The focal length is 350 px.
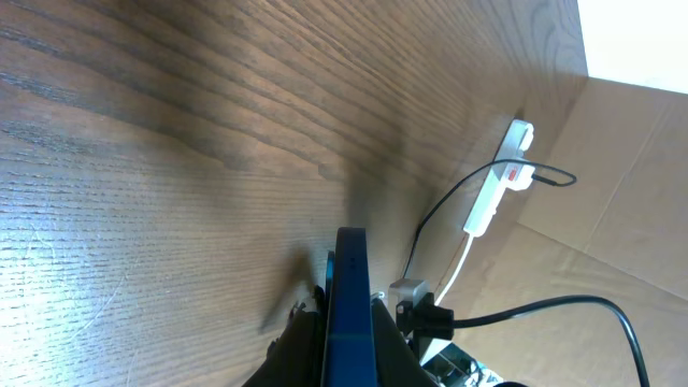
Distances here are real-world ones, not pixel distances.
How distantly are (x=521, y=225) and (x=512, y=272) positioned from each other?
13.1cm

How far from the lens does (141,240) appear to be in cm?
18.7

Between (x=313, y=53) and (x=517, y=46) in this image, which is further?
(x=517, y=46)

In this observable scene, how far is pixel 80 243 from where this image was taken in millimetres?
165

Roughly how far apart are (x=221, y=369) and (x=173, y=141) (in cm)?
20.0

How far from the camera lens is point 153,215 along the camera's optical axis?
0.187m

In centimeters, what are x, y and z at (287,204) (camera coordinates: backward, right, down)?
(-26.1, -4.4, 0.8)

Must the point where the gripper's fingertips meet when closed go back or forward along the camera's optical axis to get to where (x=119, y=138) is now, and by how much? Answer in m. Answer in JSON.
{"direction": "forward", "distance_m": 0.064}

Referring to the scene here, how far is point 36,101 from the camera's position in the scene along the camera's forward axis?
0.435 ft

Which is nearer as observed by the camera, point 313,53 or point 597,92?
point 313,53

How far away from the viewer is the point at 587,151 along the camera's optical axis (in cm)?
86.3

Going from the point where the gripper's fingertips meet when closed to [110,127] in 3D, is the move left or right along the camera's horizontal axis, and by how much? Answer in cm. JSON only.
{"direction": "left", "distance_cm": 10.5}

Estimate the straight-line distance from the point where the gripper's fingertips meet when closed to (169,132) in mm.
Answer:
135

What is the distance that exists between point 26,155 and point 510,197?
0.800 meters

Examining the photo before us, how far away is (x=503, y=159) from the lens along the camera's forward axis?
0.564 meters

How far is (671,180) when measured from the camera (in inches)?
29.95

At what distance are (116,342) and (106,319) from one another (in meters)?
0.019

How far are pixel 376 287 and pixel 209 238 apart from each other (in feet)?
0.902

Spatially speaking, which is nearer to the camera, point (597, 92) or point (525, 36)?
point (525, 36)

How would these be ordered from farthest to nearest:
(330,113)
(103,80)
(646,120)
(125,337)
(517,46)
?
(646,120), (517,46), (330,113), (125,337), (103,80)

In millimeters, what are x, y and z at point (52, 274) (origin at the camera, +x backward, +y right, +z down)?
(-162, -138, 38)

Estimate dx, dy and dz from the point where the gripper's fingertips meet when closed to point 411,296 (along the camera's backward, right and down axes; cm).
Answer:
(-17.4, 5.0, 4.5)

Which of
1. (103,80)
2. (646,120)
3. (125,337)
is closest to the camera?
(103,80)

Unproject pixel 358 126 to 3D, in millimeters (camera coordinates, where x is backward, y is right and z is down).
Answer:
(-284, 9, -55)

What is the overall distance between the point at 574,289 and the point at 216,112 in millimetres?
958

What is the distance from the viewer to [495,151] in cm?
57.1

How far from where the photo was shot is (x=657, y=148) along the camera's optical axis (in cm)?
78.0
